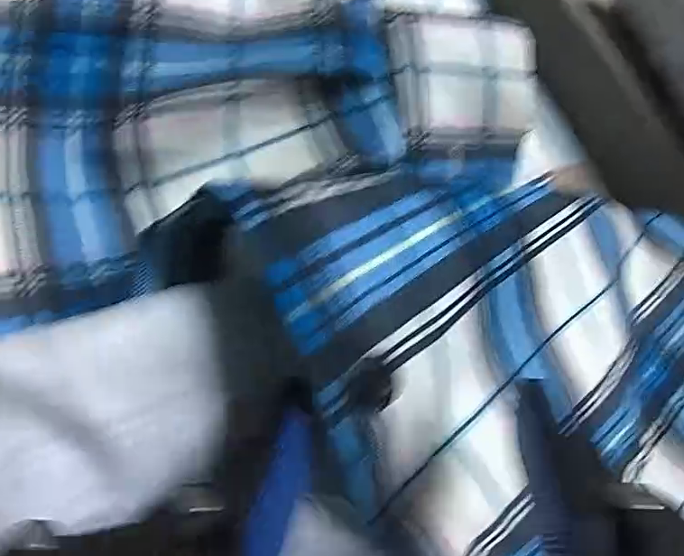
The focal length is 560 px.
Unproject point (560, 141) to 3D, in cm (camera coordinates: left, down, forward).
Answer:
(-11.4, -7.2, 27.0)

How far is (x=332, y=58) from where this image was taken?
0.495ft

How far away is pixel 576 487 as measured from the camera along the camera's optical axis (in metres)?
0.078

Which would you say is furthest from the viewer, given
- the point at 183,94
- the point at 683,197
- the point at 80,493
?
the point at 683,197

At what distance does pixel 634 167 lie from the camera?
0.256m

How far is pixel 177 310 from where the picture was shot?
117mm

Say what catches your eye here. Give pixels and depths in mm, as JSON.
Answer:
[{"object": "shirt", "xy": [71, 110], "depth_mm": 121}]

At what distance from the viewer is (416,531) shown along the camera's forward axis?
0.114m

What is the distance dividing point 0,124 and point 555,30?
273 millimetres

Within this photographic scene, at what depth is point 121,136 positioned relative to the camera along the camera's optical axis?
129 millimetres

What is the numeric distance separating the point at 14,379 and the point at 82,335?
1.8cm

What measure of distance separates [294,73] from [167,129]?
40 mm

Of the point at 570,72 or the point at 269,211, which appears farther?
the point at 570,72

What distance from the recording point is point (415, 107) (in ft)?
0.509

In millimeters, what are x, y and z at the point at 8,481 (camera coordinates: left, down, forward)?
(69, 41, 93)

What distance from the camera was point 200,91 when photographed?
13.8 cm

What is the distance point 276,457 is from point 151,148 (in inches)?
3.29

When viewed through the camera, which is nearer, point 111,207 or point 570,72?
point 111,207
